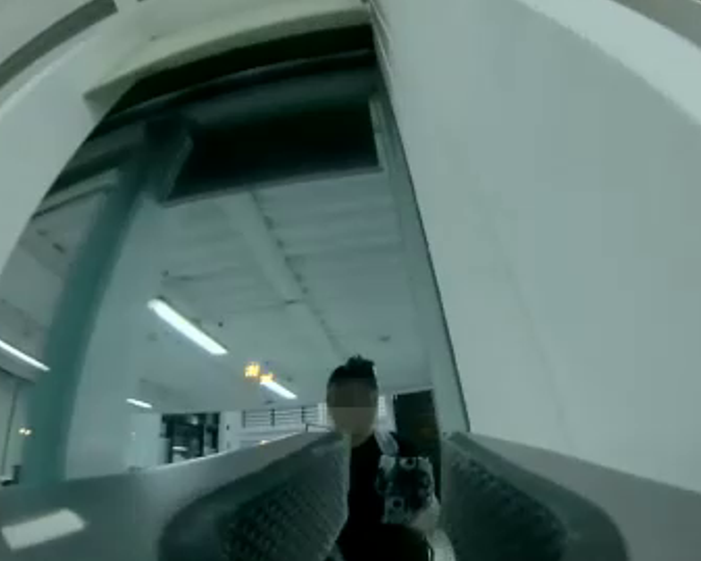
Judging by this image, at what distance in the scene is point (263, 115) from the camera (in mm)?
1148

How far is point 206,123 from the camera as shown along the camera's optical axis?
3.784 feet

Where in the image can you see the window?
[186, 287]

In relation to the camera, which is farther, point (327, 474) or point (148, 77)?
point (148, 77)

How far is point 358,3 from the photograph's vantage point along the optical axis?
86.5 cm

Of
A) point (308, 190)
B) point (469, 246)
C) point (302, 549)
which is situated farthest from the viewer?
point (308, 190)

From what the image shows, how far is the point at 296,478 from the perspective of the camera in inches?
3.21

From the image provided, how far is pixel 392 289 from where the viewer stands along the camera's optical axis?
287.4 centimetres

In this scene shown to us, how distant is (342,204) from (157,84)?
1282 millimetres

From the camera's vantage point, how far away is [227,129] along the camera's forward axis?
45.87 inches

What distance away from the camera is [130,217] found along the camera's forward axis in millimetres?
868

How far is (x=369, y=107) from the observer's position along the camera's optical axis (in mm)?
1103

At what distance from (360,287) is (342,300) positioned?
0.792ft

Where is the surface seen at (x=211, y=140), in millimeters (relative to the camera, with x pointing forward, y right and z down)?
(1156, -557, -545)

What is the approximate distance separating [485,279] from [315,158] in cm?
86.8

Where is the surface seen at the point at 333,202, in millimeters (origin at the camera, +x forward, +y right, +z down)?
(2055, -116, -514)

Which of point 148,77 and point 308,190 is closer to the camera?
point 148,77

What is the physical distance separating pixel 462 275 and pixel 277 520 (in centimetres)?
26.6
